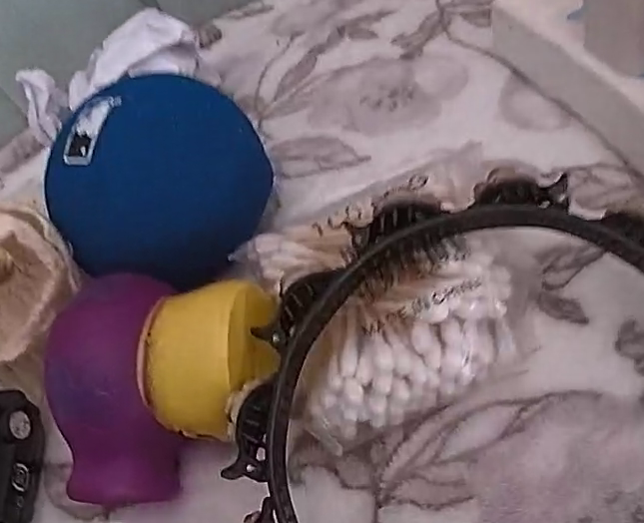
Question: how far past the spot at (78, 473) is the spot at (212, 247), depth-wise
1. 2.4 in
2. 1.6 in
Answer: 2

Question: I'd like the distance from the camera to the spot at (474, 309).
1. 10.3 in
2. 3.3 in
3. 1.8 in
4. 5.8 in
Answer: 4

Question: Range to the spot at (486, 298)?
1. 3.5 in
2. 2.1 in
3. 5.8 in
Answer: 3

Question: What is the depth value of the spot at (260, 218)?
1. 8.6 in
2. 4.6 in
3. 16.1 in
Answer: 1

